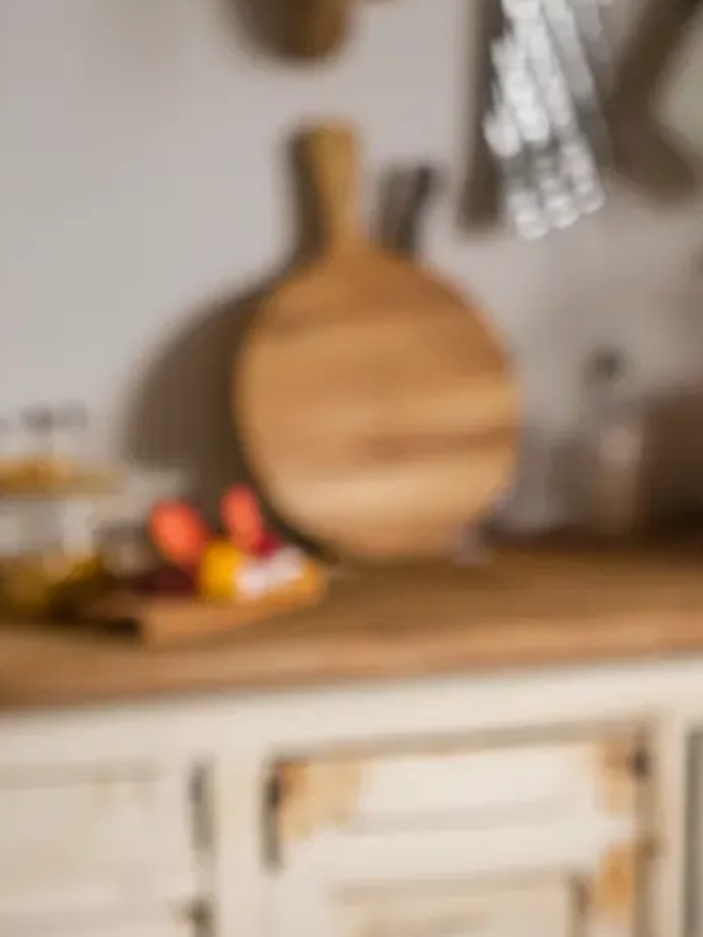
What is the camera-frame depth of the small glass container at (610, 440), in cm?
465.4
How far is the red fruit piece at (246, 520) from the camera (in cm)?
434.9
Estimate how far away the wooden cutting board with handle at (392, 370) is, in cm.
453.8
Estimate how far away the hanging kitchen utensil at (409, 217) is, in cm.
456.4
